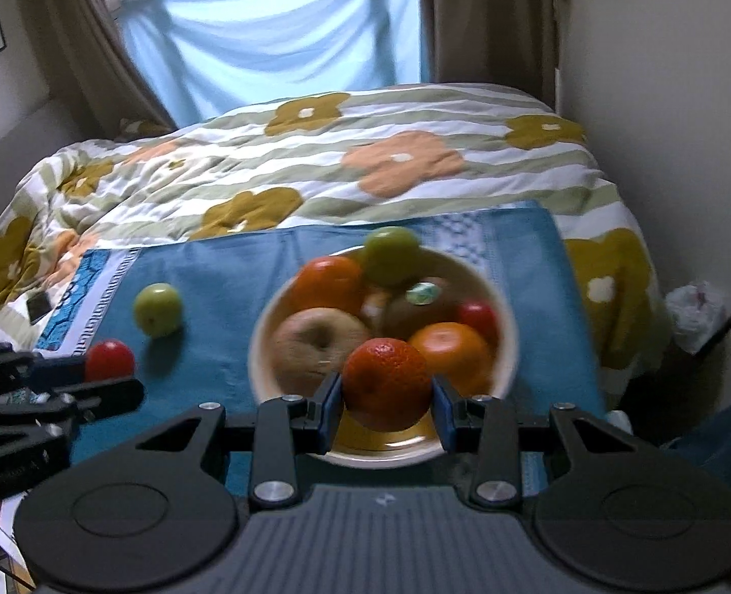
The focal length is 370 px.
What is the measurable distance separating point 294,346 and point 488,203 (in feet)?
1.928

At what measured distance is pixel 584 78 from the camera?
36.48 inches

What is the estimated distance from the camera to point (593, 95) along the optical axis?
2.952 feet

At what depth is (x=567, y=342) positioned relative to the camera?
271mm

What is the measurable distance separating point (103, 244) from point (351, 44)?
3.904 ft

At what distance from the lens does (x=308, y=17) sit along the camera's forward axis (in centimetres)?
120.6

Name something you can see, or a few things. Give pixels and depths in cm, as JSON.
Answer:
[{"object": "orange mandarin", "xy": [387, 384], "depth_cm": 12.1}]

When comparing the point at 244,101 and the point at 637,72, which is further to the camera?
the point at 244,101

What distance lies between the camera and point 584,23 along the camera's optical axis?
31.45 inches

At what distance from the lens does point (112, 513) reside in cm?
4.4

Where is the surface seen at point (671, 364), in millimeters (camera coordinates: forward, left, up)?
(592, -637, -145)

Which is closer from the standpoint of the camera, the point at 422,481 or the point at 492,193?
the point at 422,481

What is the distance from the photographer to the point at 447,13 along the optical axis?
1.038 m

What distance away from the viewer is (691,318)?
1.761ft

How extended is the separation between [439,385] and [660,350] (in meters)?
0.700

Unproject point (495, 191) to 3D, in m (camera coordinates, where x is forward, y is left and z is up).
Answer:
(0.722, -0.264, 0.216)

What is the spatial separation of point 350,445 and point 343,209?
23.47 inches

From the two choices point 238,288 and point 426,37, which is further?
point 426,37
